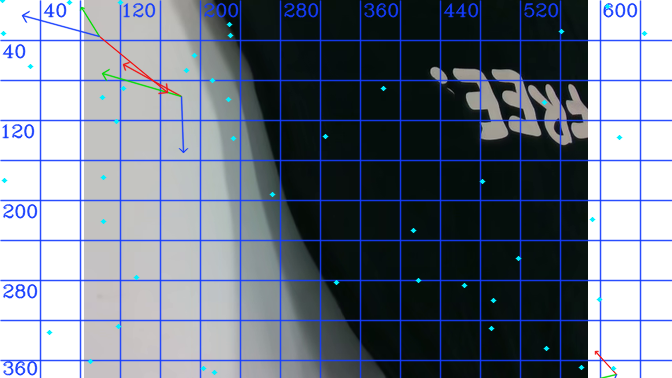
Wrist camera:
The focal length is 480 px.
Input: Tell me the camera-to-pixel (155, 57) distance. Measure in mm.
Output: 212 millimeters
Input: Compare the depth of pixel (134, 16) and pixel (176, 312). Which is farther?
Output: pixel (134, 16)
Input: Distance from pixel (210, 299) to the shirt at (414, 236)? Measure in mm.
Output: 105 millimeters
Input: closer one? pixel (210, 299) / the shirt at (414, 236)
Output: pixel (210, 299)
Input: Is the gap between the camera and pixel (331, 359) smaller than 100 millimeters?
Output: no
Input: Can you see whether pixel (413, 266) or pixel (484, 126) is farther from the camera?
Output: pixel (484, 126)
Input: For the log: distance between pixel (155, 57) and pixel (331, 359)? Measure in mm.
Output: 151 millimeters
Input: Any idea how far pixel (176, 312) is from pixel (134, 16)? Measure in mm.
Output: 131 millimeters
